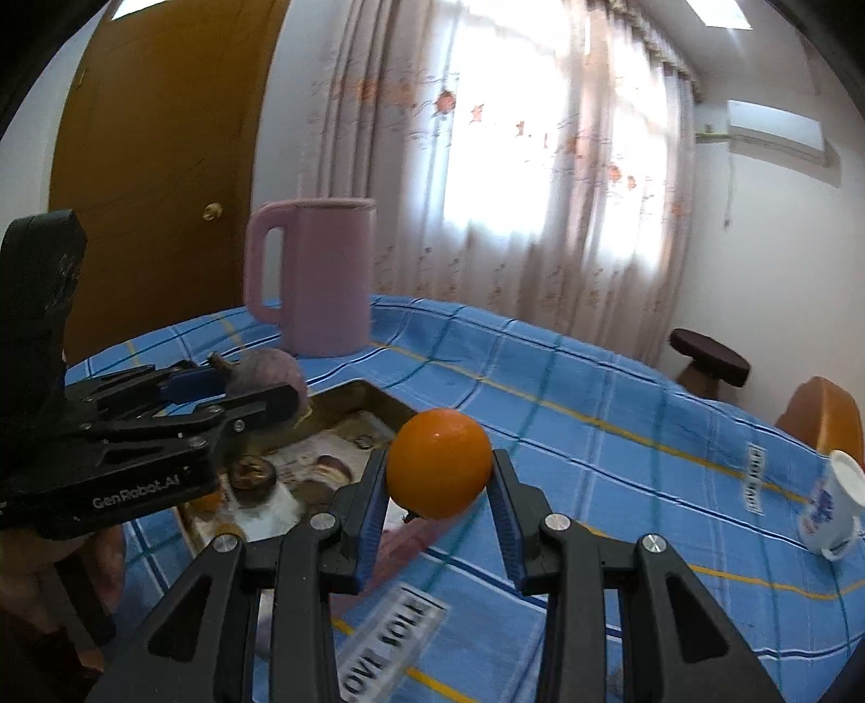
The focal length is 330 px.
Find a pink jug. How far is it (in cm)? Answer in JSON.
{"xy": [323, 316], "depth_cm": 42.1}
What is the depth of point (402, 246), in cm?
105.3
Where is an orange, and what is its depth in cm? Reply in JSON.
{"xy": [439, 457], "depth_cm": 10.1}
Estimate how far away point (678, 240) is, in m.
1.702
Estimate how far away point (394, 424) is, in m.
0.297
